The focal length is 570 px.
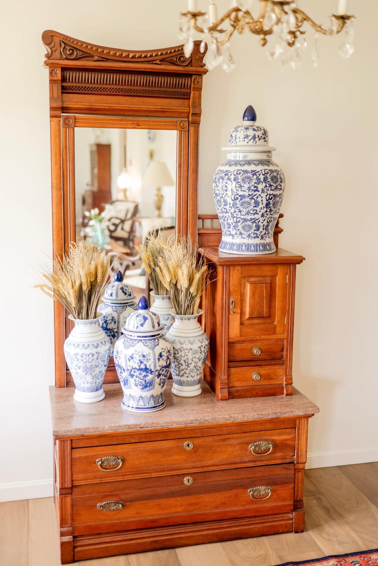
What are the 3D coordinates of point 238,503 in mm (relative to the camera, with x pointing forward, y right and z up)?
(2408, 211, -934)

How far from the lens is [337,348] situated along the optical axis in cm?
302

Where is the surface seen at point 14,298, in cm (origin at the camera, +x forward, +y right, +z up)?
(256, -79, -7)

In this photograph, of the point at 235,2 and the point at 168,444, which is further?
the point at 168,444

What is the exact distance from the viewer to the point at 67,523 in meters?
2.23

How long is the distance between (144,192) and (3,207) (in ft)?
2.04

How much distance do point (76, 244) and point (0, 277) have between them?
1.24 ft

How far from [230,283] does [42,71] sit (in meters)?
1.20

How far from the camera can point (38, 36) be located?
2.38 metres

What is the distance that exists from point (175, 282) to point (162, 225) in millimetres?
320

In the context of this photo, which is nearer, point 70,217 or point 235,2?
point 235,2

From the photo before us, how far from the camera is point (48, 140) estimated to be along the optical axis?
2.46 meters

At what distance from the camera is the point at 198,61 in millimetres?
2468

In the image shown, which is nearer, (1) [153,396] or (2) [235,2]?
(2) [235,2]

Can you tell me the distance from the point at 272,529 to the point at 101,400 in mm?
927

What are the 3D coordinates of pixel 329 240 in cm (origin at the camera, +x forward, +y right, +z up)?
(290, 72, 22)

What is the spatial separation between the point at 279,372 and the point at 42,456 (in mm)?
1201

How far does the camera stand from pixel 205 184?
267 cm

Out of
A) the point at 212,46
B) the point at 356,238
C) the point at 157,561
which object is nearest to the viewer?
the point at 212,46

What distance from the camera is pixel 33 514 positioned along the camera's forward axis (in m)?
2.60

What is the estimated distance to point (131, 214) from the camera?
2532 mm

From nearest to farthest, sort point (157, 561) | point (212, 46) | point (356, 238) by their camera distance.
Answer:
point (212, 46)
point (157, 561)
point (356, 238)

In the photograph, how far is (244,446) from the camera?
237cm
